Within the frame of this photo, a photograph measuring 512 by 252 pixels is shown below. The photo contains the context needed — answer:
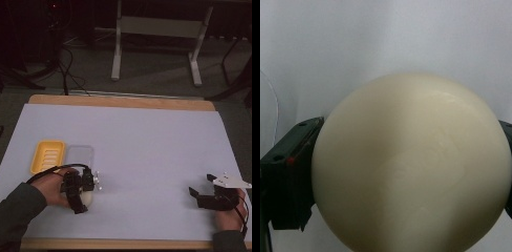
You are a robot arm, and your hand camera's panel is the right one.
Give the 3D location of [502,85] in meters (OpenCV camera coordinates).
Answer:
(0.051, -0.018, 0.101)

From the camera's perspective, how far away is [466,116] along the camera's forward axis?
0.07 metres

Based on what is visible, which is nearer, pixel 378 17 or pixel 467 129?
pixel 467 129

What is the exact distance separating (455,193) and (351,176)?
0.03m

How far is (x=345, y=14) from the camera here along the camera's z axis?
9.5 centimetres

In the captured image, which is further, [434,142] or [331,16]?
[331,16]

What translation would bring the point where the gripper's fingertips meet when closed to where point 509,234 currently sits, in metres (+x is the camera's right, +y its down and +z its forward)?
(0.055, 0.048, 0.002)

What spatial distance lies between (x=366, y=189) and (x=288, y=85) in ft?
0.20

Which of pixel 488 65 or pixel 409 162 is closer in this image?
pixel 409 162

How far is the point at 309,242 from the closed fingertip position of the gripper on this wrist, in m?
0.07

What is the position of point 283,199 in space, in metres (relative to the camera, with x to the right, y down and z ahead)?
(-0.030, 0.022, 0.066)

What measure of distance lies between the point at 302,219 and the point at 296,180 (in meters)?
0.01

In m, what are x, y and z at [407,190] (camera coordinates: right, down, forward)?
(0.006, 0.019, 0.068)

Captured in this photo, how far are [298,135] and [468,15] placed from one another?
84 mm

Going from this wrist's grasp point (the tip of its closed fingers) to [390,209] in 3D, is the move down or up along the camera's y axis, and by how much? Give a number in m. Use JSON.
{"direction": "down", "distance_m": 0.017}

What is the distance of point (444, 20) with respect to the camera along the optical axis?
9.6 centimetres

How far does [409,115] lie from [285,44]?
0.216 feet

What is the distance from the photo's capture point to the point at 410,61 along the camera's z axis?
9.9 cm

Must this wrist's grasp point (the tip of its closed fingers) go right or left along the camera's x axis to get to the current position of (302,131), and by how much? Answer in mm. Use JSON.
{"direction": "left", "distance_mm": 37}

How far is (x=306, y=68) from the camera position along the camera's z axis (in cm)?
9.9

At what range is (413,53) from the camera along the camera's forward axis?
0.323 ft

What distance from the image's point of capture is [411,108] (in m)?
0.07

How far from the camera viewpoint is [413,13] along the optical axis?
3.75 inches

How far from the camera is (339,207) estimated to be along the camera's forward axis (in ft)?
0.23
